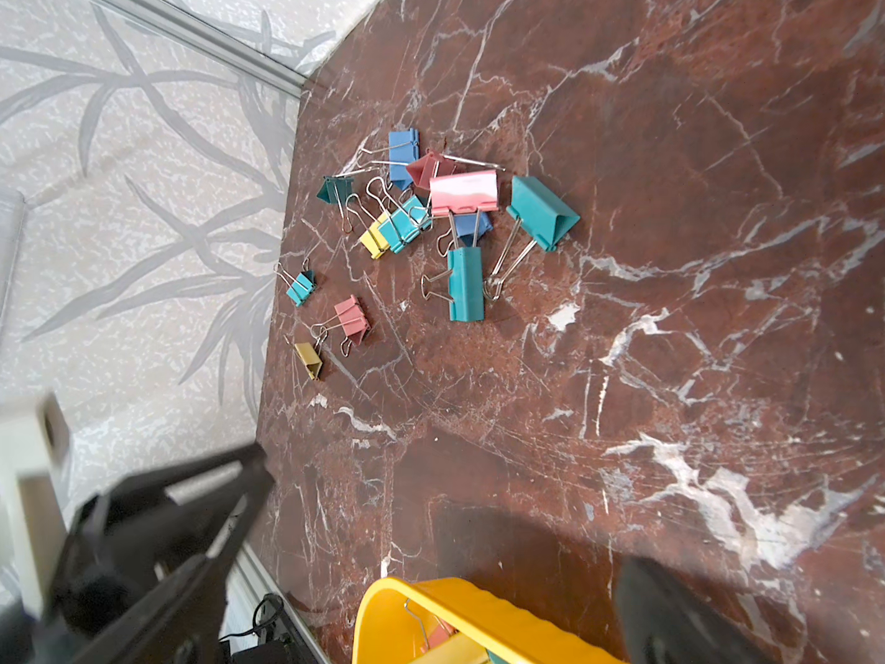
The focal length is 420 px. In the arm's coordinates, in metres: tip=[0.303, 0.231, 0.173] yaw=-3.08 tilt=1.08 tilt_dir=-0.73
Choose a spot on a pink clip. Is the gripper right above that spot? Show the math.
Pink clip: at (467, 193)
Where the gripper would land: (705, 503)
Error right in the image ≈ -0.122 m
Error up in the image ≈ 0.191 m
Image right, in the arm's axes = (cos(yaw), sin(yaw)) = (cos(-3.08), sin(-3.08)) = (-0.998, -0.062)
Image up, in the arm's axes = (-sin(yaw), cos(yaw)) = (0.062, -0.998)
Move = error right * image right + error up * image up = -0.122 * (-0.998, -0.062) + 0.191 * (0.062, -0.998) = (0.134, -0.183) m
Goal = tip + move = (0.303, 0.231) + (0.134, -0.183) = (0.437, 0.048) m
Distance to move = sqrt(0.134^2 + (-0.183)^2) = 0.227 m
Lined up (within 0.02 m)? 0.227 >= 0.02, so no
